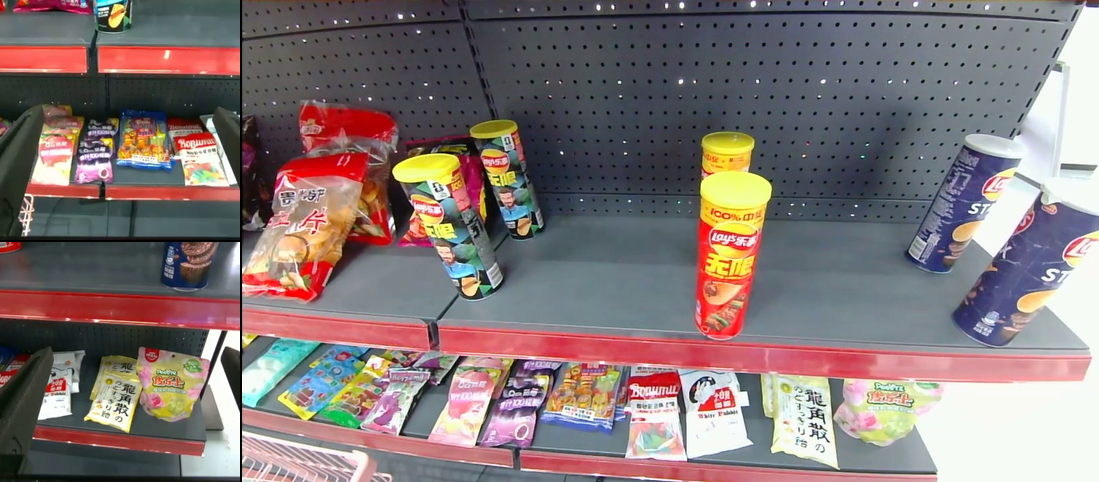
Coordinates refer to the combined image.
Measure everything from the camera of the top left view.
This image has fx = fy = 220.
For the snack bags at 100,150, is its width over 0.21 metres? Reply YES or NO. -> NO
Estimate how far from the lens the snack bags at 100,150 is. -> 679 millimetres
